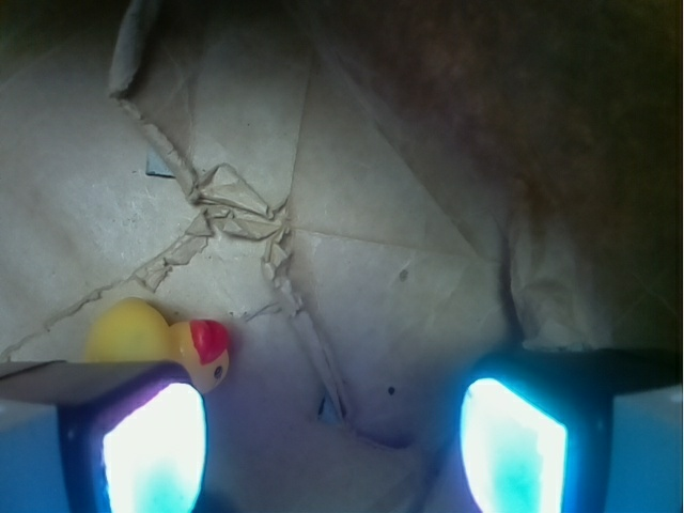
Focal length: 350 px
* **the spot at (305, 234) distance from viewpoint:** 0.093 m.
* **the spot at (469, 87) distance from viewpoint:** 0.088 m.
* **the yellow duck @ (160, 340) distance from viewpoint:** 0.072 m.
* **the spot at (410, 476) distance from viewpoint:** 0.093 m.
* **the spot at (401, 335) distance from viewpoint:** 0.096 m.
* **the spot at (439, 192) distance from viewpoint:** 0.098 m.
